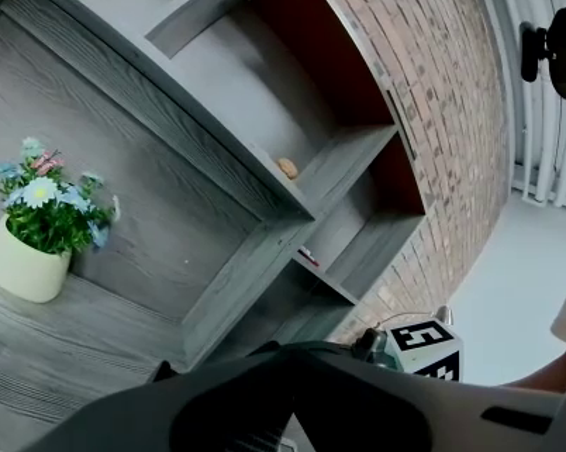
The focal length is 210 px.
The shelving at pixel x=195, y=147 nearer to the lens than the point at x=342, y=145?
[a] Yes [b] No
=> a
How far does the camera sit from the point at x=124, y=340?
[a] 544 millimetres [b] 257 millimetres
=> b
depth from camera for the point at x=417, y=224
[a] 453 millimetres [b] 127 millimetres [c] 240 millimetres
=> a
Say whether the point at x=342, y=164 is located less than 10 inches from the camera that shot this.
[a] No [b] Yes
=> a
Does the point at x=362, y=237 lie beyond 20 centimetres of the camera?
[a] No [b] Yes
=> b
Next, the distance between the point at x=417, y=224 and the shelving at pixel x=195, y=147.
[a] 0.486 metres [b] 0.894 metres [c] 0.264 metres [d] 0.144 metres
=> a
